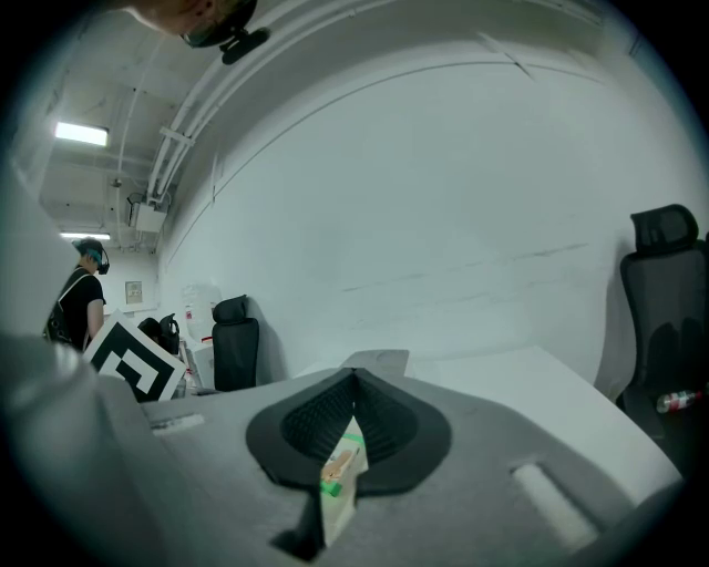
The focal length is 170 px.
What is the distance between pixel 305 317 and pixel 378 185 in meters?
0.66

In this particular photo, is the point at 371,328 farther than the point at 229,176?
No

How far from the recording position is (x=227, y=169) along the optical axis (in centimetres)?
113.8

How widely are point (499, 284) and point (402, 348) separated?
1.338 feet

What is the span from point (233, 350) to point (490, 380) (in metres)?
1.21

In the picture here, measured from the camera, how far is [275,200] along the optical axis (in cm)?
83.0

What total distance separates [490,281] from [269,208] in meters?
1.10

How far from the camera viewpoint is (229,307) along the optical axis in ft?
2.89

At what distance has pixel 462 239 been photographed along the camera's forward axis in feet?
1.64

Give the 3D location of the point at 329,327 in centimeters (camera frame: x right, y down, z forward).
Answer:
(-11.8, 18.7, 71.4)

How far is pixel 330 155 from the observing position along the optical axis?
26.99 inches

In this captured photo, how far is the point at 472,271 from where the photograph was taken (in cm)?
49.2

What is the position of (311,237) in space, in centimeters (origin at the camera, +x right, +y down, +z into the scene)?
(-20.4, -21.5, 73.4)

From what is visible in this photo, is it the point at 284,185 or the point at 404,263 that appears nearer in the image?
the point at 404,263

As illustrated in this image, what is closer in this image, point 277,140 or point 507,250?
point 507,250

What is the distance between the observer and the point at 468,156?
18.26 inches

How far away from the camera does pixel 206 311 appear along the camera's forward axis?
101.0cm

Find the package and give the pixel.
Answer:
(340, 462)
